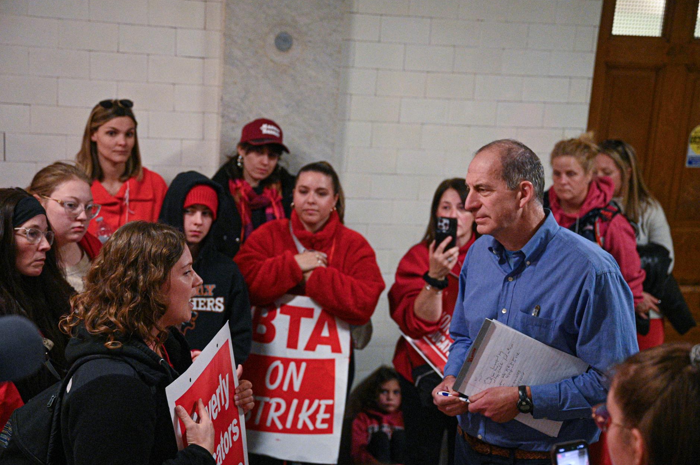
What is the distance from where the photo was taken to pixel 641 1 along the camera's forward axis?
509 centimetres

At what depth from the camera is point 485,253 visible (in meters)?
2.49

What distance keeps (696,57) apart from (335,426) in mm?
4219

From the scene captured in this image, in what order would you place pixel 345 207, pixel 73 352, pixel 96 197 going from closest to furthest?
1. pixel 73 352
2. pixel 96 197
3. pixel 345 207

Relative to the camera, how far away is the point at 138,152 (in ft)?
13.9

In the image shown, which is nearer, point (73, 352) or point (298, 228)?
point (73, 352)

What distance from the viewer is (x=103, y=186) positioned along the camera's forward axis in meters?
4.07

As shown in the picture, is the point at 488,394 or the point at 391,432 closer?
the point at 488,394

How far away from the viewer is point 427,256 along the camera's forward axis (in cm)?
347

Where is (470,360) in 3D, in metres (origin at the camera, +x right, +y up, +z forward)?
(0.43, -0.46, 2.25)

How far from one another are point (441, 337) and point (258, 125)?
1955 mm

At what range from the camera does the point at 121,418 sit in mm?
1632

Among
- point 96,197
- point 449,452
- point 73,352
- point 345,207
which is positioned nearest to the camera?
point 73,352

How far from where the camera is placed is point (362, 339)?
369 centimetres

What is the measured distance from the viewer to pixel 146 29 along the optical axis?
461 centimetres

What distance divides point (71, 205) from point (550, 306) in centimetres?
220

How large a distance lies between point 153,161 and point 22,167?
924 millimetres

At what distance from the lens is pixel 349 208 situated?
199 inches

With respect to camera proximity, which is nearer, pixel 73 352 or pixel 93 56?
pixel 73 352

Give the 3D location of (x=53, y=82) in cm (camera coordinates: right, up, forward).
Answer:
(-216, 109, 455)

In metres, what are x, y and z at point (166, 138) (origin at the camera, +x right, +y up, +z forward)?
(-1.40, 0.72, 4.78)

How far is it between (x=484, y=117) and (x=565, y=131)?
701 millimetres

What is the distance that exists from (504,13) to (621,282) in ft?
11.2
